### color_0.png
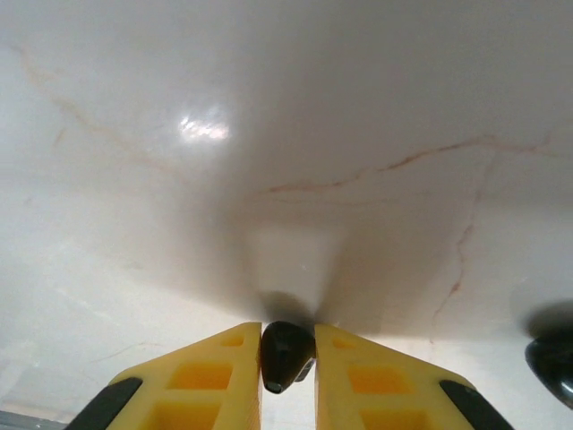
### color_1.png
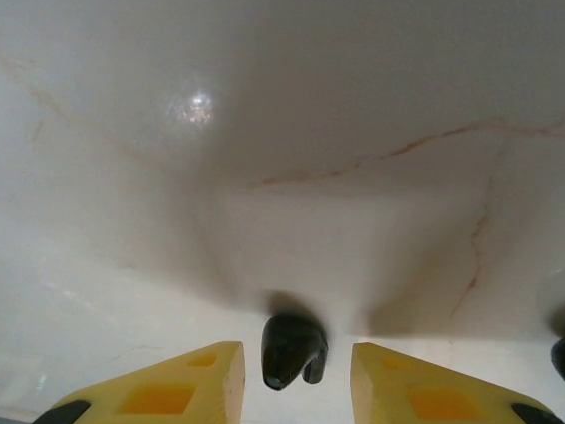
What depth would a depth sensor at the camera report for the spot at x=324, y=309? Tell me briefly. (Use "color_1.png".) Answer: The scene depth at the spot at x=324, y=309 is 9.2 centimetres.
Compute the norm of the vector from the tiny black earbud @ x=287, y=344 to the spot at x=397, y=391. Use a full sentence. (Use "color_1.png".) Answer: A string stretched from the tiny black earbud @ x=287, y=344 to the spot at x=397, y=391 would measure 2.9 centimetres.
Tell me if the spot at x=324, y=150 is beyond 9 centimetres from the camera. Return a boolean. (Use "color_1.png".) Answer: False
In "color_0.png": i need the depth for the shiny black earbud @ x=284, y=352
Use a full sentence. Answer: The camera sees the shiny black earbud @ x=284, y=352 at a depth of 8.4 centimetres.
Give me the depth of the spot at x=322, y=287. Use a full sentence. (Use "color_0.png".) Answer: Seen from the camera, the spot at x=322, y=287 lies at a depth of 8.3 centimetres.
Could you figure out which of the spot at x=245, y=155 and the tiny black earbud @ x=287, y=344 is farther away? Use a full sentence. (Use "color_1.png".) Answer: In terms of distance to the camera, between the spot at x=245, y=155 and the tiny black earbud @ x=287, y=344 the larger belongs to the tiny black earbud @ x=287, y=344.
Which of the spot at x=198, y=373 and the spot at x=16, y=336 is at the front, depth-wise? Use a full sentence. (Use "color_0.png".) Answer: In the comparison between the spot at x=198, y=373 and the spot at x=16, y=336, the closer to the camera is the spot at x=198, y=373.
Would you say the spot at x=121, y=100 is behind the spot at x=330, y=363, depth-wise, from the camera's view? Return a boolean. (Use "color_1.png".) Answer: False
